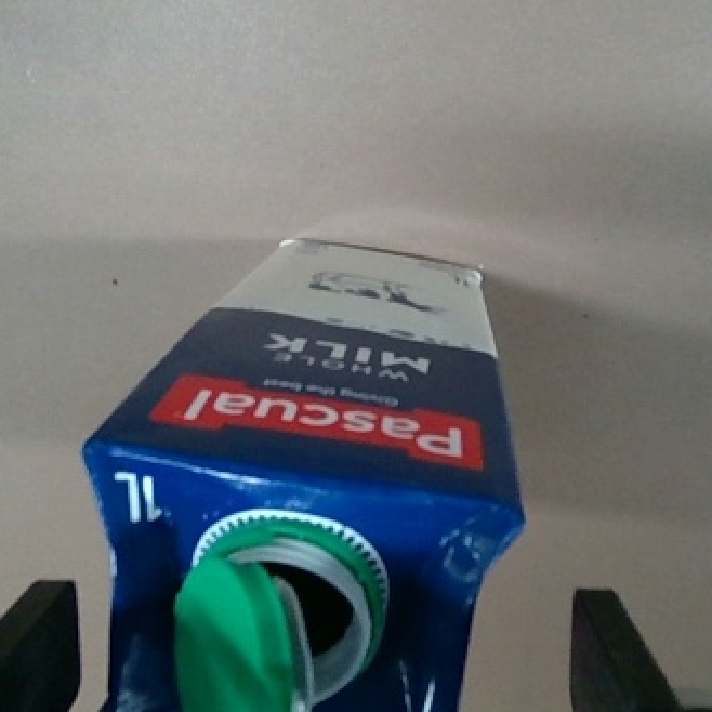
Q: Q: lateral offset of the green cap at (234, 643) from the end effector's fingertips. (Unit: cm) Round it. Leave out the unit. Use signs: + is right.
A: -1
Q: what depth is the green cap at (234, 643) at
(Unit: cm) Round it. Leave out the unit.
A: 12
